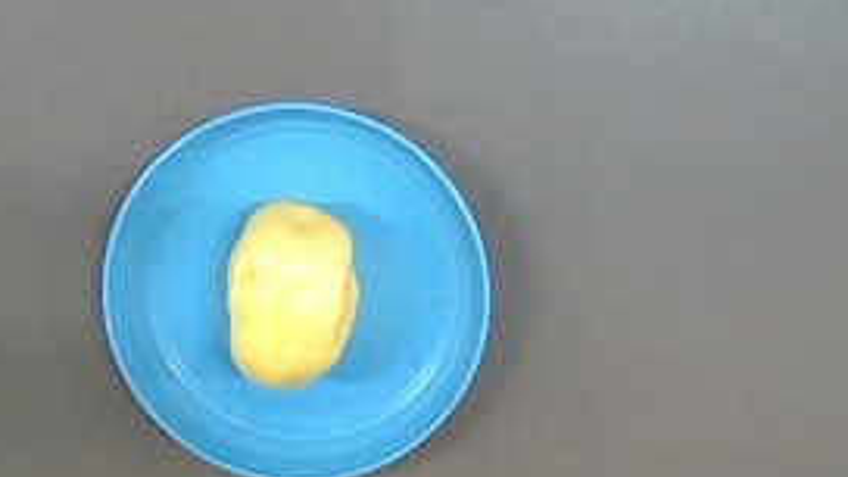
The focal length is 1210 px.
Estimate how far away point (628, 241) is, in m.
0.636
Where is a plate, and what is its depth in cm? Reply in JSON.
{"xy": [419, 350], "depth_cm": 63.5}
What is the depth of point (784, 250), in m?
0.636
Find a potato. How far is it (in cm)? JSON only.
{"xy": [291, 297], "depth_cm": 58.1}
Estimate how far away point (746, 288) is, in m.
0.639
